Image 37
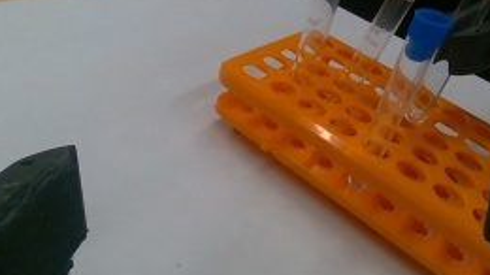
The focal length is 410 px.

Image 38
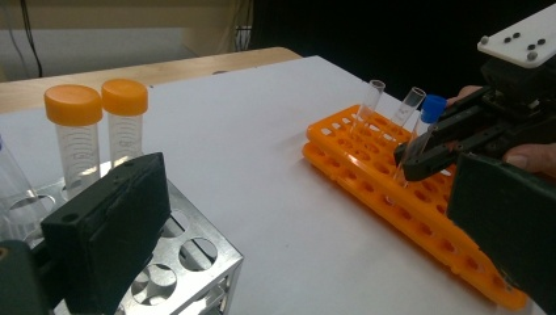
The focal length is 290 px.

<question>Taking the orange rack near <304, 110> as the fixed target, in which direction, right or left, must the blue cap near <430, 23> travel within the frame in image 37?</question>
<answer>Left.</answer>
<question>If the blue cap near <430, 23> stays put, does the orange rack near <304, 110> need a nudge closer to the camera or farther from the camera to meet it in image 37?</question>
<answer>Closer.</answer>
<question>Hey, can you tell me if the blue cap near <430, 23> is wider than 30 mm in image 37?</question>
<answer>No.</answer>
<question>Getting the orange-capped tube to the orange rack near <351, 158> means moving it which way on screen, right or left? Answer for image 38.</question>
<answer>Right.</answer>
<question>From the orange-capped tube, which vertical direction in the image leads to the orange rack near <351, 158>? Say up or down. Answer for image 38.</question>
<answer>Down.</answer>
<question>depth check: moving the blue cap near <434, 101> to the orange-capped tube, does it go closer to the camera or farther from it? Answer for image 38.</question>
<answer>Closer.</answer>
